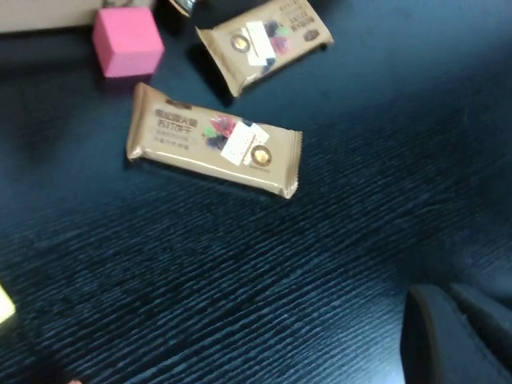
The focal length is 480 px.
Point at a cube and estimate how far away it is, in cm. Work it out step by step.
Location: (126, 41)
Edge pixels: (94, 44), (162, 40)
Span in the image = √((162 - 94)² + (44 - 40)²) = 68 px
Actual span ≈ 5.4 cm
Depth = focal length · actual span / span in the image = 480 · 5.4 / 68 = 38.1 cm
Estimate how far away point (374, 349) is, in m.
0.386
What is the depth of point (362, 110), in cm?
46.9
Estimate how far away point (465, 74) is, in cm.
54.7
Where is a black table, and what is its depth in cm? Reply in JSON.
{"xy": [241, 280], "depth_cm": 36.3}
